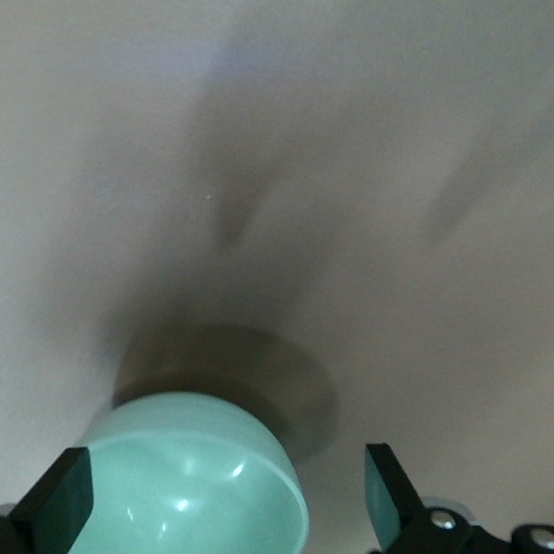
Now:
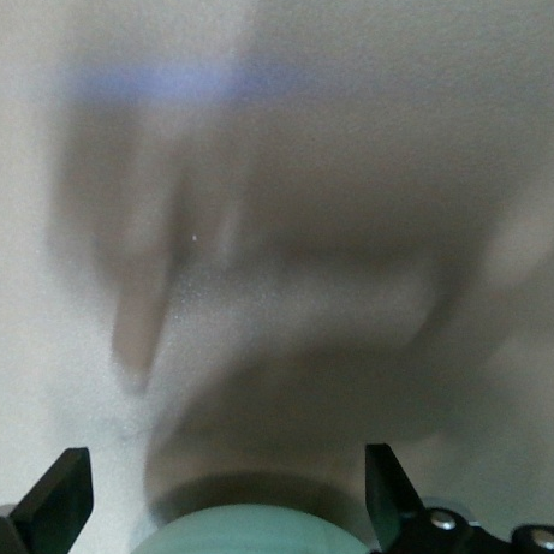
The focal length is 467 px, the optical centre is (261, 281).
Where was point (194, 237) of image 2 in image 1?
[208, 196]
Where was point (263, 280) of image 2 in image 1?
[243, 233]
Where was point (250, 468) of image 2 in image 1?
[199, 369]
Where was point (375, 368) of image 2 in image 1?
[298, 305]
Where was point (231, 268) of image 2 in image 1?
[225, 221]
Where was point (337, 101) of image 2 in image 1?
[309, 137]
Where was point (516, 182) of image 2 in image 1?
[393, 203]
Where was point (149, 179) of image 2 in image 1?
[192, 155]
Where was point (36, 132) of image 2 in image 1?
[131, 111]
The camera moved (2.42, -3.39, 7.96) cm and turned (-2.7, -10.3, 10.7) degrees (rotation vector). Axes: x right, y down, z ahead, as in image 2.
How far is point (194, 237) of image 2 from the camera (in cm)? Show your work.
Match in image 1: (208, 196)
Lens distortion: small
Without the rotation = (208, 196) rotated by (2.7, 10.3, -10.7) degrees = (275, 177)
Parallax in x = 275 - 194 = 81 px
Pixels from centre = 275 - 261 = 14 px
Depth = (focal length * move right - pixels from centre * move ahead) / parallax = (467 * 2.42 - 14 * 7.96) / 81 = (1130.14 - 111.44) / 81 = 1018.7 / 81 = 12.6 cm
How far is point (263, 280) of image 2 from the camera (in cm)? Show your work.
Match in image 1: (243, 233)
Lens distortion: small
Without the rotation = (243, 233) rotated by (2.7, 10.3, -10.7) degrees = (316, 207)
Parallax in y = 207 - 280 = -73 px
Pixels from centre = 207 - 281 = -74 px
Depth = (focal length * move down - pixels from centre * move ahead) / parallax = (467 * (-3.39) - (-74) * 7.96) / (-73) = (-1583.13 - (-589.04)) / (-73) = -994.09 / (-73) = 13.6 cm
